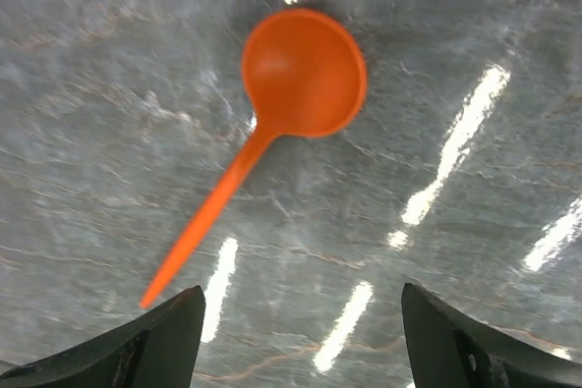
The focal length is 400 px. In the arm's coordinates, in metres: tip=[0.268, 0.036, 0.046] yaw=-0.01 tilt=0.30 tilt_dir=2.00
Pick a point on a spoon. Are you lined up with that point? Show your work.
Spoon: at (304, 71)
Spot straight below the gripper: (314, 239)
Gap right in the picture ≈ -0.002 m
Gap up in the picture ≈ 0.074 m
Picture right, in the arm's axes = (cos(yaw), sin(yaw)) = (cos(-0.01), sin(-0.01)) = (1.000, -0.010)
Picture up, in the arm's axes = (-sin(yaw), cos(yaw)) = (0.010, 1.000)
Move = gap right × picture right + gap up × picture up = -0.002 × (1.000, -0.010) + 0.074 × (0.010, 1.000) = (-0.001, 0.074) m
Target = tip + move = (0.268, 0.036) + (-0.001, 0.074) = (0.267, 0.110) m
Distance to move = √((-0.001)² + 0.074²) = 0.074 m
Lined up (within 0.02 m)? 0.074 ≥ 0.02, so no
